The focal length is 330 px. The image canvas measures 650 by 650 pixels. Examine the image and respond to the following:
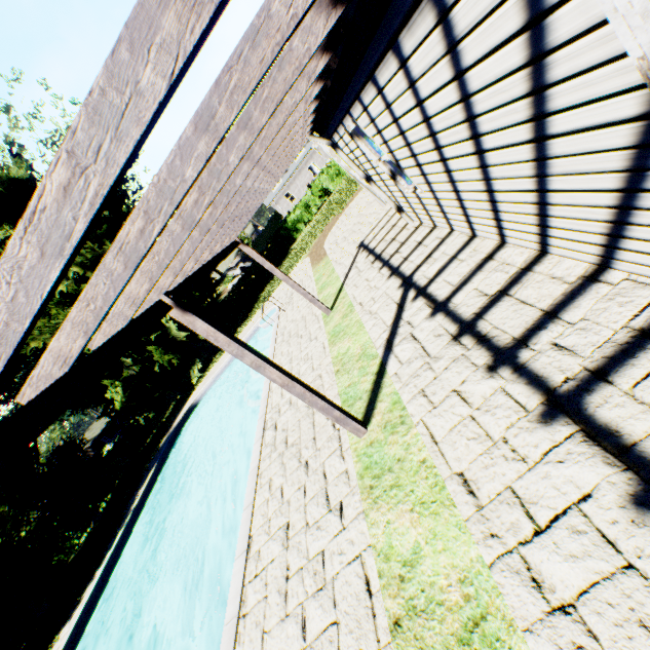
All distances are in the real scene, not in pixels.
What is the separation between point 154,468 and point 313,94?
17876 mm

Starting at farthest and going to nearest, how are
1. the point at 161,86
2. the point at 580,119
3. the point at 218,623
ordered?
the point at 218,623 → the point at 580,119 → the point at 161,86

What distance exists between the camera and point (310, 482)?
4764mm

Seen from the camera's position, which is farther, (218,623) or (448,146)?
(218,623)

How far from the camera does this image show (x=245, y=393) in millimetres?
18314

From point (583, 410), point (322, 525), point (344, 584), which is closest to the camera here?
point (583, 410)

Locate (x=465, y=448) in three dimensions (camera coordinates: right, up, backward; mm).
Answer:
(1317, -1154, -3071)

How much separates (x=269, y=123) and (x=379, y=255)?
5782 mm

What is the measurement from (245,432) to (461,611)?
1440 centimetres

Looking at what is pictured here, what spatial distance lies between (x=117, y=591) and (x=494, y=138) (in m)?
16.8

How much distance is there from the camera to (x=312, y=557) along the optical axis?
3806mm

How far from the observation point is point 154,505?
14902 millimetres

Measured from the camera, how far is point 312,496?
4.51 meters

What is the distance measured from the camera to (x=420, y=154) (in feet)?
13.4

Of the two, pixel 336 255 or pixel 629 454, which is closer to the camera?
pixel 629 454

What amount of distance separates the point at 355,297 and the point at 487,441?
5.39 metres

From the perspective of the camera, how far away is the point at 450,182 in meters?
4.12

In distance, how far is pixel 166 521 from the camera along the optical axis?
581 inches

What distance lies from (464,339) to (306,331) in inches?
239

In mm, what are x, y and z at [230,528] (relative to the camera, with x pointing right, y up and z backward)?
(-3297, -7114, -11465)

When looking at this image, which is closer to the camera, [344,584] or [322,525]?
[344,584]

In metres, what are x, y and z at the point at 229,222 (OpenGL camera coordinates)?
(-1.41, 1.51, -4.85)

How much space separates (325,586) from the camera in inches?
134
